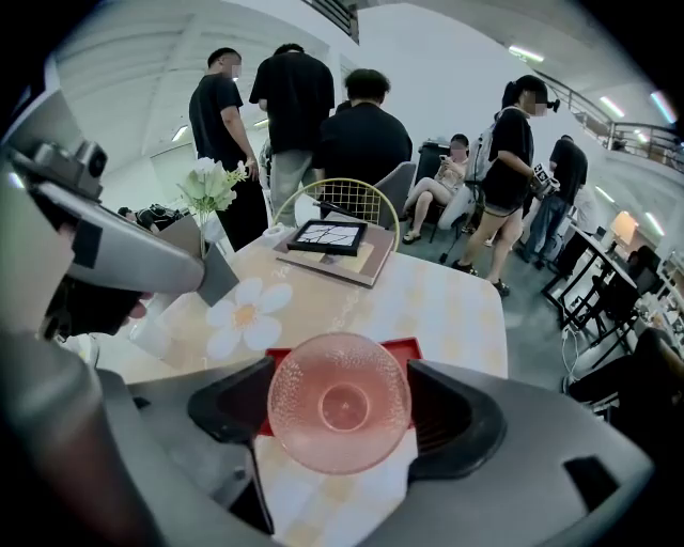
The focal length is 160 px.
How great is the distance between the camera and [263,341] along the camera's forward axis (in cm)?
21.6

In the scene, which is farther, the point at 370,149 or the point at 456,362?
the point at 370,149

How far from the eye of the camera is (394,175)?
2.036 ft

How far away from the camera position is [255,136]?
1.59 metres

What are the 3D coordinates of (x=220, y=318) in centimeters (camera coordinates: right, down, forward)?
(-22.2, 7.6, 24.6)

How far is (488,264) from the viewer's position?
1.33m

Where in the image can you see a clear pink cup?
(340, 408)

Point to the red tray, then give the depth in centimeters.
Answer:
(412, 349), 19.0 centimeters

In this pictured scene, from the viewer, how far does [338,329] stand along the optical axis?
0.745ft

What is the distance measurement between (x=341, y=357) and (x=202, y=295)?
0.991ft

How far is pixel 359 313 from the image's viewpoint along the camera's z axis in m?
0.24

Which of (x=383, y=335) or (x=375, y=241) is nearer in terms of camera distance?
(x=383, y=335)

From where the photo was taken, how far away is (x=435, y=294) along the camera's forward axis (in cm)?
26.0

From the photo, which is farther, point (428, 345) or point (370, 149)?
point (370, 149)

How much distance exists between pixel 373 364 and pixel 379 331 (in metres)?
0.13

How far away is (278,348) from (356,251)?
204mm

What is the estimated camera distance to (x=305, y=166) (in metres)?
0.89

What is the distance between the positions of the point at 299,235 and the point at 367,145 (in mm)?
578

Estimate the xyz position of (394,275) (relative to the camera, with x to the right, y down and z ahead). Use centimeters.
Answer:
(9.9, -0.4, 30.0)
